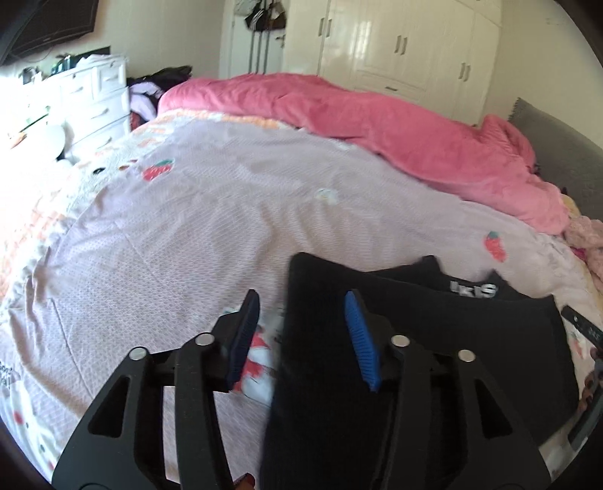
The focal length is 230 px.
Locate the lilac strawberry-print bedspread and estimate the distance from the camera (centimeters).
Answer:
[188,234], 23.1 centimeters

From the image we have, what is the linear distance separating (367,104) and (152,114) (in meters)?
1.348

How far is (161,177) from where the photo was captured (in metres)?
0.299

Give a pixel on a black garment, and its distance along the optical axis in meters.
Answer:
(433,339), 0.168 meters

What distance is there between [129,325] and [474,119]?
320.9cm

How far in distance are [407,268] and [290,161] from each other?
0.251 meters

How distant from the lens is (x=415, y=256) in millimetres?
262

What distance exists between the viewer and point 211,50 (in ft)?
6.673

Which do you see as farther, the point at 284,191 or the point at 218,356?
the point at 284,191

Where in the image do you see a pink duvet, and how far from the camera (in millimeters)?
[377, 124], 464 millimeters

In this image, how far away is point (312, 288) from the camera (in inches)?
7.07

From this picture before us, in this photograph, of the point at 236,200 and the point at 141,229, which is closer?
the point at 141,229

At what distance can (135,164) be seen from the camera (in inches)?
13.14

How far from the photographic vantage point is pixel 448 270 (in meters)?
0.255

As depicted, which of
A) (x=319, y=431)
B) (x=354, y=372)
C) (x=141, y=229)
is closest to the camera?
(x=319, y=431)

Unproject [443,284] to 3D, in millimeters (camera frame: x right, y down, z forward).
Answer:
(160, 49, 223)

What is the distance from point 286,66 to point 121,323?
2.639m

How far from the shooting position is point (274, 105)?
0.549 meters

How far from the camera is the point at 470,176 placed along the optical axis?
0.370m

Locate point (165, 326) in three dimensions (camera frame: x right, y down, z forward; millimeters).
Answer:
(-112, 70, 158)
